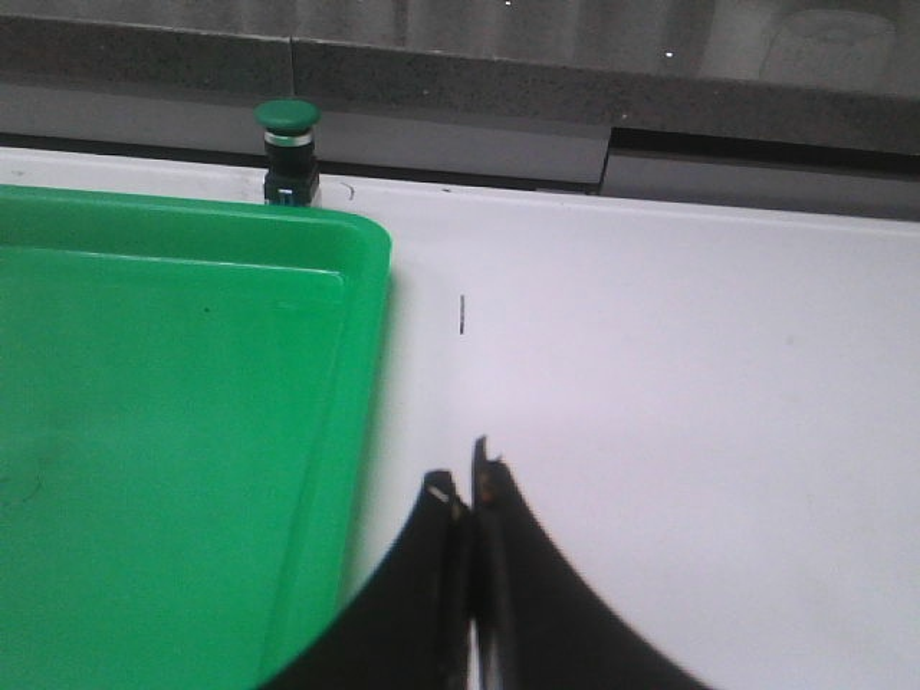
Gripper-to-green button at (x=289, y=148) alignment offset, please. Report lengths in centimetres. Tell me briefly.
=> You'd go 10.2 centimetres left and 2.4 centimetres up.
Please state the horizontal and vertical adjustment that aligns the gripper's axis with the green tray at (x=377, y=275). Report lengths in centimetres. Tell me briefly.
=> Move the gripper 4.6 centimetres left and 3.3 centimetres down.
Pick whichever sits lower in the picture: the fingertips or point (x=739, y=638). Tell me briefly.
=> Point (x=739, y=638) is lower in the picture.
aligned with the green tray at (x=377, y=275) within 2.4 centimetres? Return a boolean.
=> False
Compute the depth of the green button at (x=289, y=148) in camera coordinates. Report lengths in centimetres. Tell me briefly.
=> Roughly 41.5 centimetres.
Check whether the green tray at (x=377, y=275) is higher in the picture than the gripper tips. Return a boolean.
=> True.
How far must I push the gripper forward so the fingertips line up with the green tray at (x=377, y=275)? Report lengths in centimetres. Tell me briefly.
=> Approx. 25.7 centimetres.
